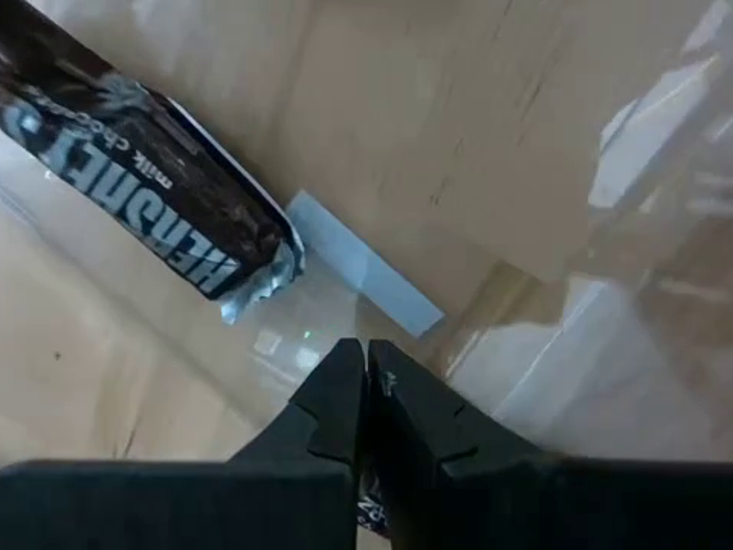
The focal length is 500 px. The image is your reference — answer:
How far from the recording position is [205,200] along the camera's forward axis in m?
0.095

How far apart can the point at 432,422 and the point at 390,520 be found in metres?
0.028

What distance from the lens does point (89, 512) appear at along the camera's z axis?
3.3cm

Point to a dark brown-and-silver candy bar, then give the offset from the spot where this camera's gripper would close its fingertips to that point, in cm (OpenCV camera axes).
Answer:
(121, 153), offset (-4.6, -4.3, -2.0)

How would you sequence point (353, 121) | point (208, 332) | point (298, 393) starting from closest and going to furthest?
point (298, 393)
point (353, 121)
point (208, 332)

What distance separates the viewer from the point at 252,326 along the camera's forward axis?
0.400 ft

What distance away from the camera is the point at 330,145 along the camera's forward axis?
100 mm

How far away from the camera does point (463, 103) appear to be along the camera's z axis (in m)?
0.092

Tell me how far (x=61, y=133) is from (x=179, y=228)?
0.089 ft

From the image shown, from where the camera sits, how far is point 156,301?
0.410 feet

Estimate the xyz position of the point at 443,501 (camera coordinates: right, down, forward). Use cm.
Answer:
(0.9, 2.8, 6.2)

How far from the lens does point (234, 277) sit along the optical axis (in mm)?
102

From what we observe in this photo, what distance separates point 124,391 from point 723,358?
0.148 m

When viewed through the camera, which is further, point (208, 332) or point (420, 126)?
point (208, 332)

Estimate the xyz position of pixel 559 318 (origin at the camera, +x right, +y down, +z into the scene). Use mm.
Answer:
(39, 9, 105)

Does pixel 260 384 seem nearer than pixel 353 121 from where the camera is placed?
No

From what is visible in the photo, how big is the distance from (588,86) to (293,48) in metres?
0.053

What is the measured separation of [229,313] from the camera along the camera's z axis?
11.0 cm
